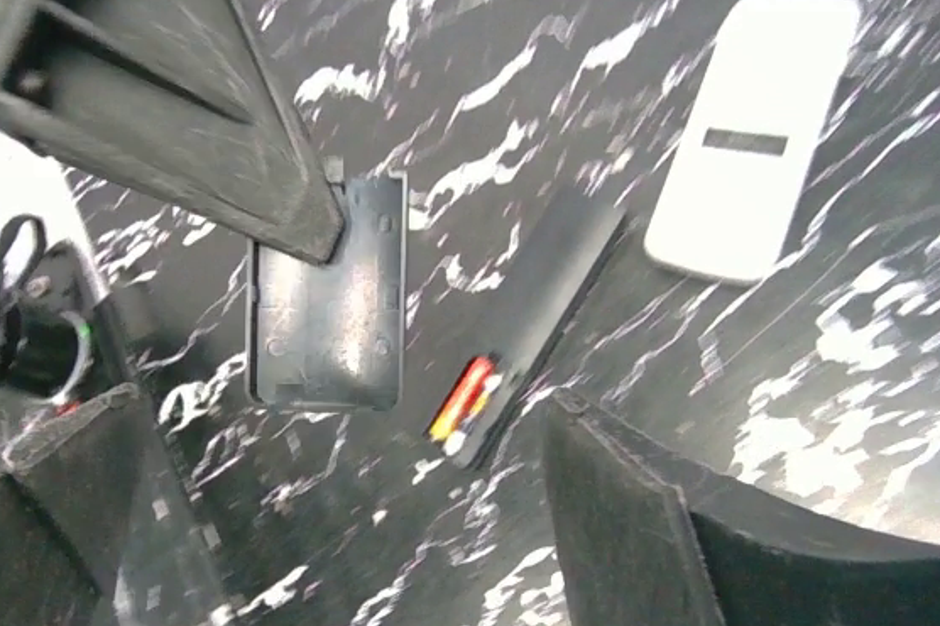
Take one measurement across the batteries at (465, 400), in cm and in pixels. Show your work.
Actual span: about 5.1 cm
Edges: (440, 443), (494, 355)
Span in the image = sqrt((494 - 440)^2 + (443 - 355)^2) = 103 px
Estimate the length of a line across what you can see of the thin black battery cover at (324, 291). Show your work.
Actual span: about 3.7 cm
Edges: (248, 289), (402, 295)
Span in the image = sqrt((402 - 248)^2 + (295 - 289)^2) = 154 px
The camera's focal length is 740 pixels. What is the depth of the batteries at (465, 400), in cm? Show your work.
Depth = focal length * actual span / span in the image = 740 * 5.1 / 103 = 36.6 cm
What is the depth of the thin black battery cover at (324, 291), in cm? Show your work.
Depth = focal length * actual span / span in the image = 740 * 3.7 / 154 = 17.8 cm
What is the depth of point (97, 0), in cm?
15.7
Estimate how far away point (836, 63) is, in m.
0.321
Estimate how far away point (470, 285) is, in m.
0.391
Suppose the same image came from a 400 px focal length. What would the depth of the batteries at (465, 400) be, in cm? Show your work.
Depth = focal length * actual span / span in the image = 400 * 5.1 / 103 = 19.8 cm
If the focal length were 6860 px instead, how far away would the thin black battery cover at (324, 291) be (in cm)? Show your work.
Depth = focal length * actual span / span in the image = 6860 * 3.7 / 154 = 164.8 cm
